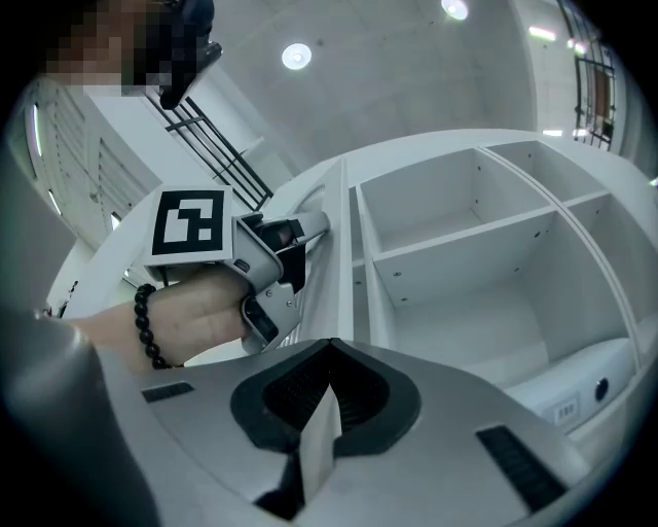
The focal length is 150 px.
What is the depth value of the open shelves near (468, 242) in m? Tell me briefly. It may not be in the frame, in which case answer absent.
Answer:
From the lens, the open shelves near (468, 242) is about 0.209 m away.
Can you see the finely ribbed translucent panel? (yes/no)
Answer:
no
